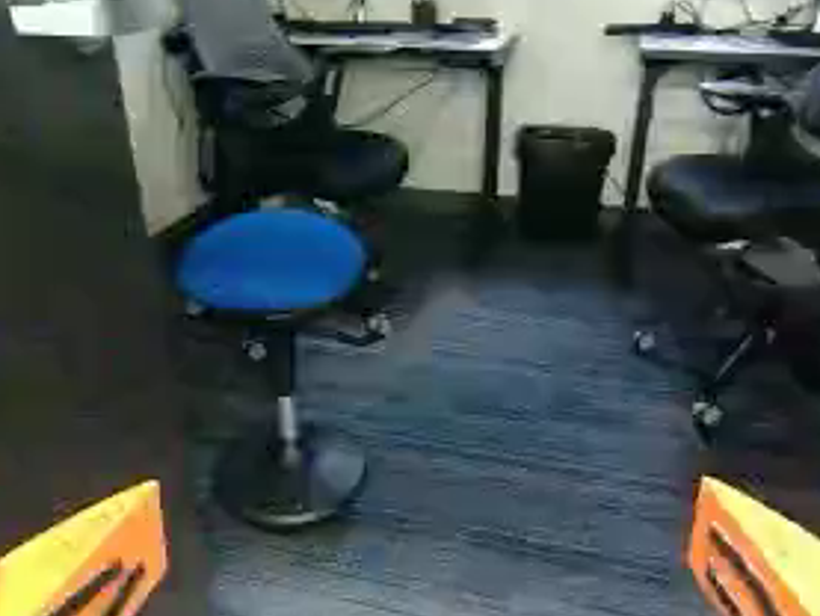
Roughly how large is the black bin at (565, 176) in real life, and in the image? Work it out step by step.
True size ≈ 41.8 cm
Endpoints: (565, 125), (565, 238)
Size in the image = 238 - 125 = 113 px
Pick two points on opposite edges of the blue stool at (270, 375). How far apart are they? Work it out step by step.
True size ≈ 59.4 cm
Endpoints: (270, 211), (270, 528)
Size in the image = 528 - 211 = 317 px
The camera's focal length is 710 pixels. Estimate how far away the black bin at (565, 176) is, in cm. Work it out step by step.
Distance from the camera = focal length × true size / size in the image = 710 × 41.8 / 113 = 262.6 cm
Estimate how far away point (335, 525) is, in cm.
139.7
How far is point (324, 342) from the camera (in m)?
2.054
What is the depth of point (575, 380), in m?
1.874
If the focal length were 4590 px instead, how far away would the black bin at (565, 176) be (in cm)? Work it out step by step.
Distance from the camera = focal length × true size / size in the image = 4590 × 41.8 / 113 = 1697.9 cm
